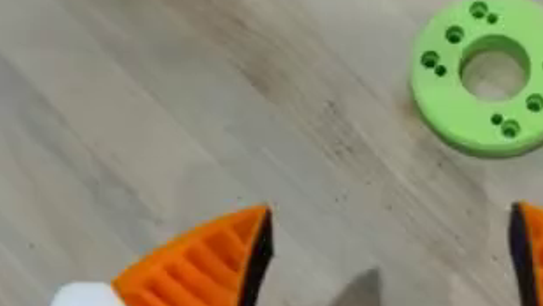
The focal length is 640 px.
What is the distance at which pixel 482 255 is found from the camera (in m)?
0.328

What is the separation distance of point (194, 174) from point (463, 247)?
0.158 meters

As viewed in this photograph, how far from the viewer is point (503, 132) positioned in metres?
0.330

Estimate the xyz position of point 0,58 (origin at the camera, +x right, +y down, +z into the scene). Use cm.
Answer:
(-16.4, -5.7, 43.1)

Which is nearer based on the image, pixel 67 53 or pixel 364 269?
pixel 364 269

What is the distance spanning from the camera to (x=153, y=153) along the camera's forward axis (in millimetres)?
390

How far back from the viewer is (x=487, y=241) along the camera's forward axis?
1.079 ft

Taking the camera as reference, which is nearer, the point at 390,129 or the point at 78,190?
the point at 390,129

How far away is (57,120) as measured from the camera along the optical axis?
411mm

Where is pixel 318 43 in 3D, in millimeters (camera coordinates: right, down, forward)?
(29, -64, 382)

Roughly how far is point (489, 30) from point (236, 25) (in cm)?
15.0

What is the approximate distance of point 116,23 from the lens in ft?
1.370

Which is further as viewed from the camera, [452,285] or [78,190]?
[78,190]

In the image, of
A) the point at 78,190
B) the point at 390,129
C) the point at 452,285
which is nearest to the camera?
the point at 452,285

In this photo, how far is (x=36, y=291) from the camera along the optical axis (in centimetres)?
38.7

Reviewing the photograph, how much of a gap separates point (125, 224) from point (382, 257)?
14.9cm

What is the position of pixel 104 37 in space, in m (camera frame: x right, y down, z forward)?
(-0.099, -0.069, 0.417)

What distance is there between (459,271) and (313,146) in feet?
0.352

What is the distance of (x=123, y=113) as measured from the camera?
0.401 m

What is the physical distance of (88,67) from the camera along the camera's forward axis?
415 millimetres

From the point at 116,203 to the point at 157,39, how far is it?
3.99 inches

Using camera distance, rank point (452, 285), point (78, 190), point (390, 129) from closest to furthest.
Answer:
point (452, 285), point (390, 129), point (78, 190)

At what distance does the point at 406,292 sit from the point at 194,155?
0.145 m
